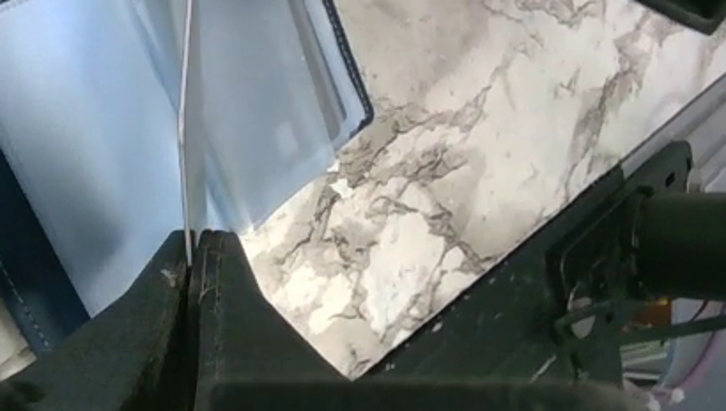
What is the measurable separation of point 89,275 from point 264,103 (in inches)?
3.40

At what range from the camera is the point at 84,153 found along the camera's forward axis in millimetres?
194

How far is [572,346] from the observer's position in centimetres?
43.4

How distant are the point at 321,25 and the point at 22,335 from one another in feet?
0.484

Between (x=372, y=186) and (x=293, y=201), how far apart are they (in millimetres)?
46

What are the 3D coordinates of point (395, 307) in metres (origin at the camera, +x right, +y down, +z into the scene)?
(0.012, 0.042, 0.329)

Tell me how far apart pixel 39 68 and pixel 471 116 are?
23.0 centimetres

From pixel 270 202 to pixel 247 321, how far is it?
6.40 inches

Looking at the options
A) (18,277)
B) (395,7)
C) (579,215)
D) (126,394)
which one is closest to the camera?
(126,394)

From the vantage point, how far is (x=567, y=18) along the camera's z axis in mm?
443

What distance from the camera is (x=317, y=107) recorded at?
274mm

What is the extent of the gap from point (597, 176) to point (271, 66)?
27.5cm

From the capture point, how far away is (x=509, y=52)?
0.396 metres

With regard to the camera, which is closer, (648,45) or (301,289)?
(301,289)

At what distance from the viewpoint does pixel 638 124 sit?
52.1cm

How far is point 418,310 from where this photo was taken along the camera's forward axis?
342 millimetres

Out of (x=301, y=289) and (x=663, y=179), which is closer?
(x=301, y=289)

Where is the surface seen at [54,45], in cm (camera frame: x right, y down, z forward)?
(-8.0, -4.1, 18.6)

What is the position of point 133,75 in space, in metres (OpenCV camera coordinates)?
(-0.065, -0.037, 0.210)

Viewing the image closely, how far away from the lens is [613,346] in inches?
18.69

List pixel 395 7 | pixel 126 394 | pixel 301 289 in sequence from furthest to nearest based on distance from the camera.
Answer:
pixel 395 7, pixel 301 289, pixel 126 394

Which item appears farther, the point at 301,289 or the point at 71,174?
the point at 301,289

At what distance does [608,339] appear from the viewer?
46.8 centimetres
